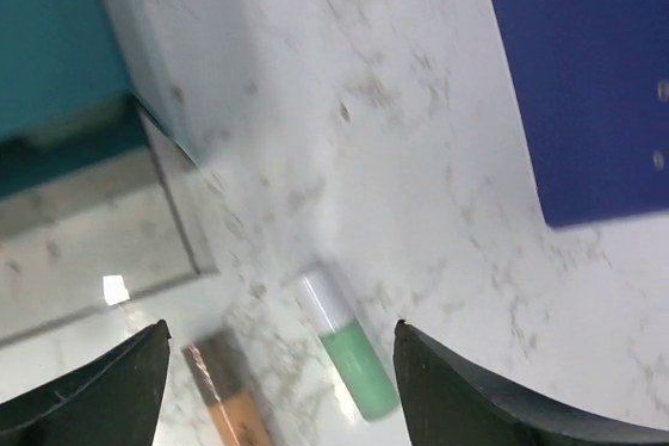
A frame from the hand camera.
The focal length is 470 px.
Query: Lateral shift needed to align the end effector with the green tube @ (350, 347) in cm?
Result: Right: 4.8 cm.
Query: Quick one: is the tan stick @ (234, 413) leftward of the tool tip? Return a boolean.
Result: True
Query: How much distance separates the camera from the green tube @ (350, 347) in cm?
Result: Approx. 32.9 cm.
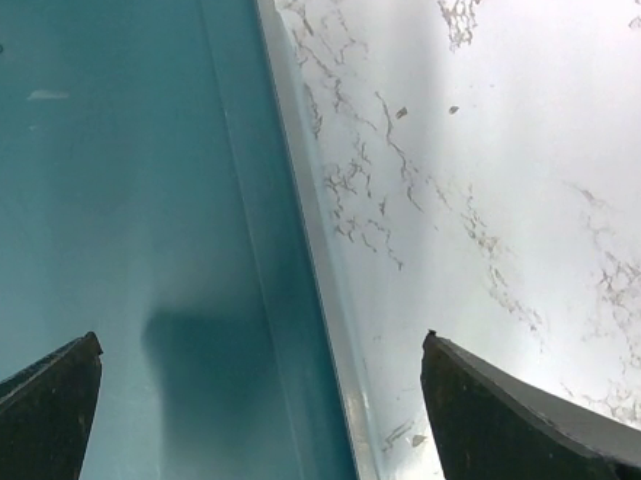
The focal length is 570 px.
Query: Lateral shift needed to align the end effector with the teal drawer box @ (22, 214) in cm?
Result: Left: 7.4 cm.
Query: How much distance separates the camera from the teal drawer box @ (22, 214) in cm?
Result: Approx. 17.8 cm.
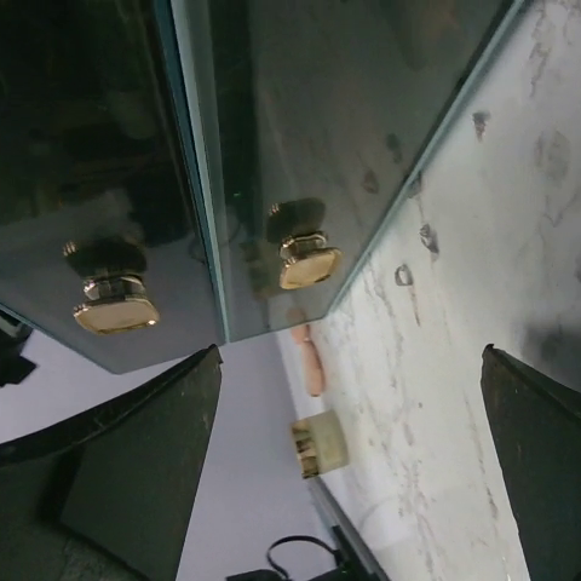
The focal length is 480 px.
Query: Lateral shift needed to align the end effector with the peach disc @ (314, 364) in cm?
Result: Left: 4.0 cm.
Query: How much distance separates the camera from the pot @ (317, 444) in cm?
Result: Approx. 44.2 cm.
